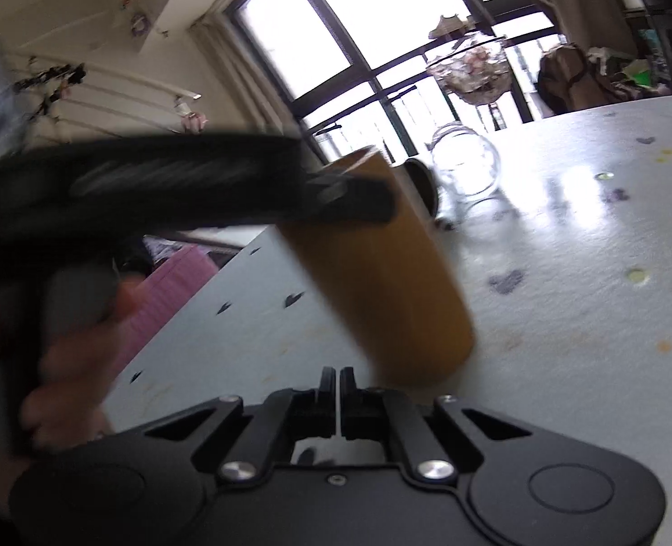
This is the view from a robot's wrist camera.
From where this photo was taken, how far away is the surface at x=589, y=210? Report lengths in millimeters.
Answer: 212 millimeters
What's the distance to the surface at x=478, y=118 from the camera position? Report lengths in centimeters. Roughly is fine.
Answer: 171 centimeters
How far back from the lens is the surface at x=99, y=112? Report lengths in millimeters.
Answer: 1252 millimeters
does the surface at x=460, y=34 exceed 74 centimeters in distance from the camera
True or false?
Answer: true
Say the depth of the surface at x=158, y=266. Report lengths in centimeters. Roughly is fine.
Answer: 137 centimeters
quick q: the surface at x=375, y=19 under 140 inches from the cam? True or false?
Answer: true
